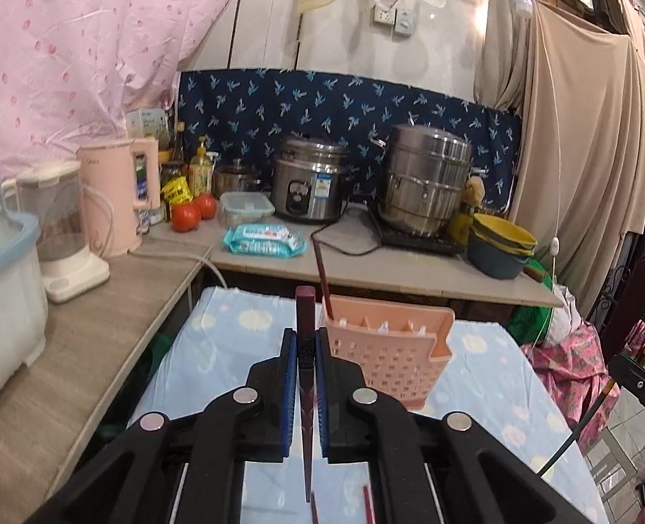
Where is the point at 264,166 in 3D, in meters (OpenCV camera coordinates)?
(-0.233, -0.386, 1.176)

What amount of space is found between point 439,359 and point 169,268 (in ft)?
1.658

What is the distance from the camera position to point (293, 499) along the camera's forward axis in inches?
10.01

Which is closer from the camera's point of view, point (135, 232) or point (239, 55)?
point (135, 232)

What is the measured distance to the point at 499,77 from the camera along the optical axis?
0.967 metres

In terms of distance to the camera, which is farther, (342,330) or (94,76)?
(94,76)

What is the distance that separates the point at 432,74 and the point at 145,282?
131.2 cm

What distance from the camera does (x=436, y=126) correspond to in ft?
3.524

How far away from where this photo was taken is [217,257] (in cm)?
67.8

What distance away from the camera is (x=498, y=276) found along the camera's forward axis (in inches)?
32.46

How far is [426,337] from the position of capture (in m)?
0.334

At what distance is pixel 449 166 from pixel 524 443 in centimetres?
71.4

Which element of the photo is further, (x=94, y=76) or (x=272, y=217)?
(x=272, y=217)

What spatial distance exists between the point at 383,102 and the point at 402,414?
1.180m

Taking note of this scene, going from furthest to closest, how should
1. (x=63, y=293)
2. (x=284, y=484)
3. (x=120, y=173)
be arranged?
1. (x=120, y=173)
2. (x=63, y=293)
3. (x=284, y=484)

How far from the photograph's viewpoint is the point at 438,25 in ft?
3.169

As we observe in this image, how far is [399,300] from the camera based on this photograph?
732mm

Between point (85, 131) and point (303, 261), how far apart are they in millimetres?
681

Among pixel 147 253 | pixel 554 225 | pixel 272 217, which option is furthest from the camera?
pixel 554 225

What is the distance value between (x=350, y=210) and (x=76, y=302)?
0.989m

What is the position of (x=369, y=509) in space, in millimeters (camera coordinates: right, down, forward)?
(57, 274, 252)

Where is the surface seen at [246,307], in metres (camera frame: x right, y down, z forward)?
(-0.140, 0.085, 0.549)

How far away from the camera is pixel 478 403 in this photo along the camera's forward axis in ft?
1.360
